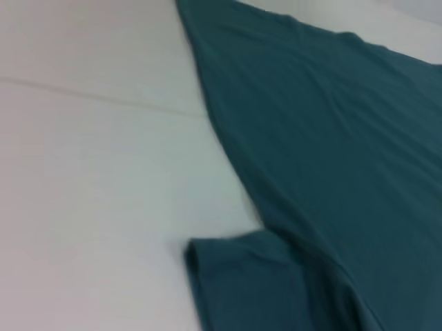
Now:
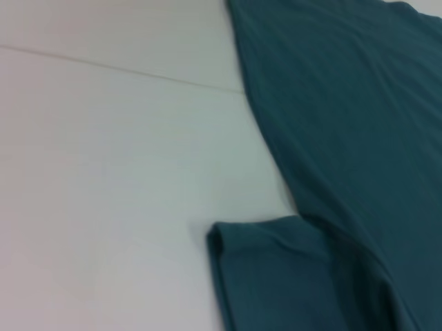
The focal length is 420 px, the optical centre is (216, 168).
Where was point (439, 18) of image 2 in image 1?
[384, 46]
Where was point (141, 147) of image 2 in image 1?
[113, 171]
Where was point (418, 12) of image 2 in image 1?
[365, 41]
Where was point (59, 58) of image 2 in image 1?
[29, 89]
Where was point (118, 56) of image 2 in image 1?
[87, 86]
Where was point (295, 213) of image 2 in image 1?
[261, 227]
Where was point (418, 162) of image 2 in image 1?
[371, 177]
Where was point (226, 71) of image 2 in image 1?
[190, 98]
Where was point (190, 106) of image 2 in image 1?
[159, 131]
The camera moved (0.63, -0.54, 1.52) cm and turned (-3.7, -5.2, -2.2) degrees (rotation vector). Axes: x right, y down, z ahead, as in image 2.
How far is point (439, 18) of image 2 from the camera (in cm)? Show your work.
Same point in image 1: (384, 46)
Lens distortion: small
Corrected for the turn = (384, 46) rotated by (3.7, 5.2, 2.2) degrees = (440, 18)
Shift in x = 440 − 439 = 1 px, too small to triangulate
Estimated depth ≈ 65.8 cm
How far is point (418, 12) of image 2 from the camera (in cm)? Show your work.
Same point in image 1: (365, 41)
Lens distortion: small
Corrected for the turn = (365, 41) rotated by (3.7, 5.2, 2.2) degrees = (419, 12)
Shift in x = 419 − 418 = 1 px, too small to triangulate
Estimated depth ≈ 65.4 cm
